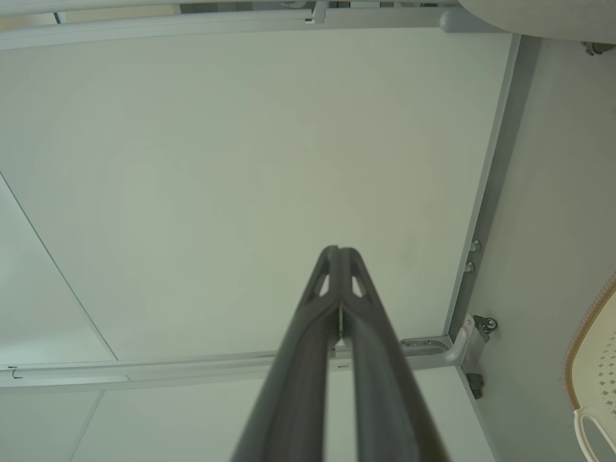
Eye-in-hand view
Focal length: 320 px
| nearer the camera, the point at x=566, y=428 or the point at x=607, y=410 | The point at x=607, y=410 |
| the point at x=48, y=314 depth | 102 cm |
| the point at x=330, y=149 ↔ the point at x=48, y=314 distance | 102 cm |
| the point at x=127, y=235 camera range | 86 cm |
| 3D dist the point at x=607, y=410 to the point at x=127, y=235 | 104 cm |
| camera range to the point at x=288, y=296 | 98 cm |
